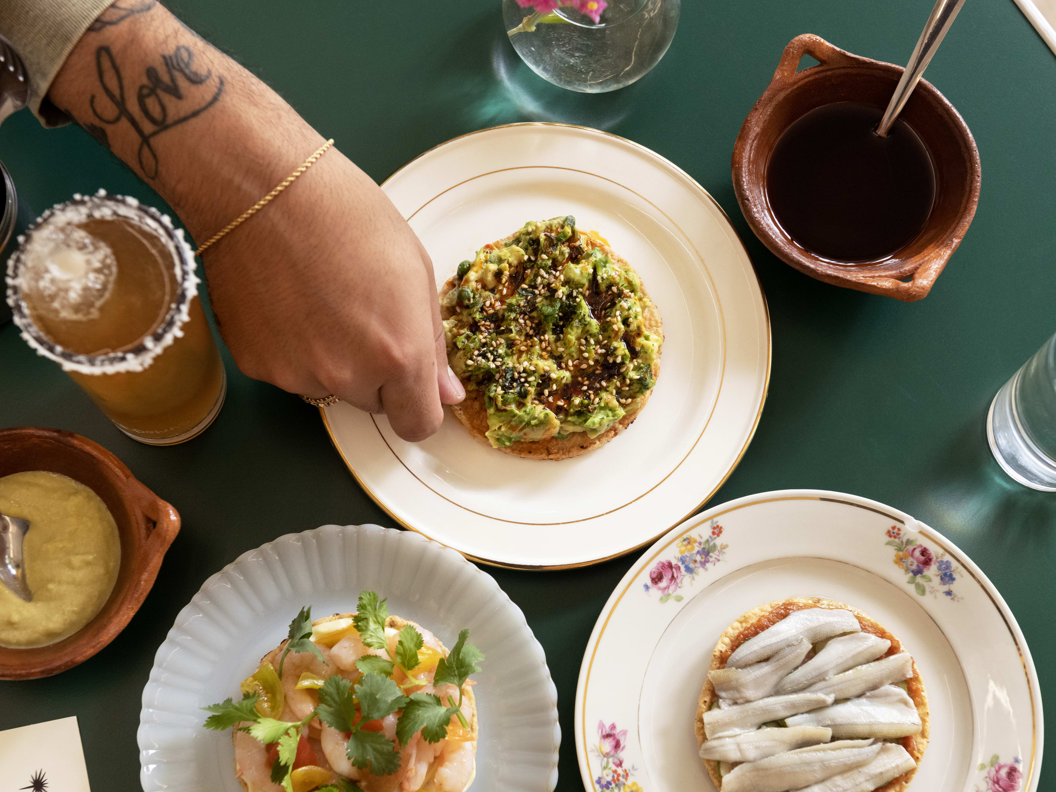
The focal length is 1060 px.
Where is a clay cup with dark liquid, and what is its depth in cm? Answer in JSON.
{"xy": [855, 174], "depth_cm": 57.0}
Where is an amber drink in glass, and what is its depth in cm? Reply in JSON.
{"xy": [120, 313], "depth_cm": 43.8}
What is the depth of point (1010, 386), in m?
0.579
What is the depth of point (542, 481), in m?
0.563
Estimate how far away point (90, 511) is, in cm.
53.3
